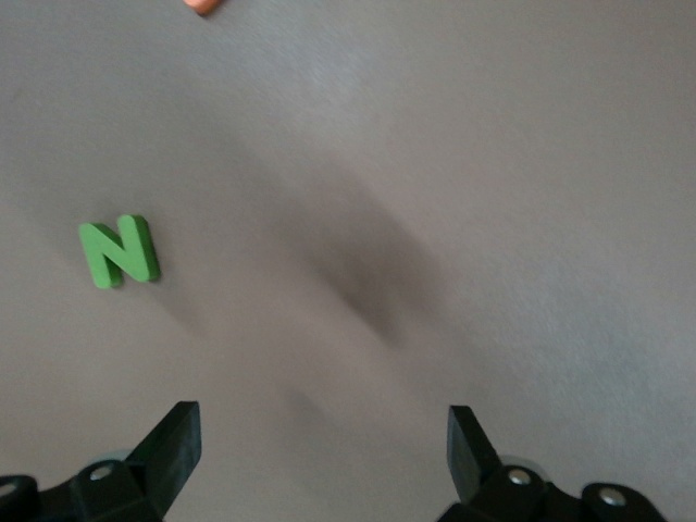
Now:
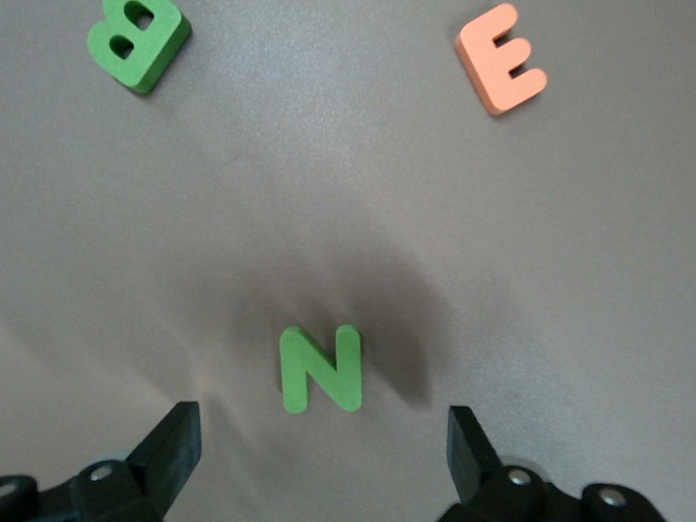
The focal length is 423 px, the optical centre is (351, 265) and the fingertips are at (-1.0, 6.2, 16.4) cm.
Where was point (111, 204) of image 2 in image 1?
out of view
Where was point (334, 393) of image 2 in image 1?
[127, 268]
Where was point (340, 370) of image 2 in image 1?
[127, 249]
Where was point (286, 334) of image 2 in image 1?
[82, 226]
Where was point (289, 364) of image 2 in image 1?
[89, 249]
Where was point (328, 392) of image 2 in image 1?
[123, 267]
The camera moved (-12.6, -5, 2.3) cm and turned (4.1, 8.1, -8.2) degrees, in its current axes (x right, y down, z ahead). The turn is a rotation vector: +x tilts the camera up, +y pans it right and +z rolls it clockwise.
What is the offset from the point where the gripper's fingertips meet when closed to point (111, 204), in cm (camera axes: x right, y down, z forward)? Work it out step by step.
Same point in image 1: out of view, so can't triangulate
Depth by eye: about 15.3 cm
Right of the camera = (x - centre x) * depth / focal length = (111 - 351) * 15.3 / 423 = -8.7 cm
Down from the camera = (y - centre y) * depth / focal length = (204 - 265) * 15.3 / 423 = -2.2 cm
Offset = (right, down, depth) - fingertips = (-8.7, -2.2, 15.3) - (-1.0, 6.2, 16.4) = (-7.7, -8.4, -1.1) cm
Between the fingers? no
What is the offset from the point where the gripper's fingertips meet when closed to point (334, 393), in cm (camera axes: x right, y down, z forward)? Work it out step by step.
Same point in image 1: (127, 268)
Lens distortion: small
Corrected for the turn = (127, 268) rotated by (-4.1, -8.1, 8.2) degrees = (44, 260)
Disparity in x = 44 - 334 = -290 px
Pixels from centre = 44 - 351 = -307 px
Depth = (focal length * move right - pixels from centre * move ahead) / disparity = (423 * (-12.6) - (-307) * 2.3) / (-290) = (-5329.8 - (-706.1)) / (-290) = -4623.7 / (-290) = 15.9 cm
Right of the camera = (x - centre x) * depth / focal length = (334 - 351) * 15.9 / 423 = -0.6 cm
Down from the camera = (y - centre y) * depth / focal length = (393 - 265) * 15.9 / 423 = 4.8 cm
Offset = (right, down, depth) - fingertips = (-0.6, 4.8, 15.9) - (-1.0, 6.2, 16.4) = (0.4, -1.4, -0.5) cm
Between the fingers? maybe
